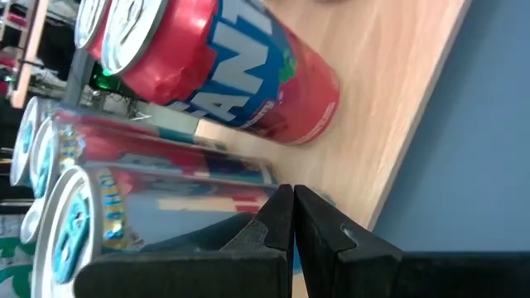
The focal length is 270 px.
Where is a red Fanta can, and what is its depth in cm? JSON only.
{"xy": [207, 56], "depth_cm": 10.5}
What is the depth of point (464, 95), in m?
0.173
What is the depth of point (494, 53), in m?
0.167
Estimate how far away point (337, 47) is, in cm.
19.1
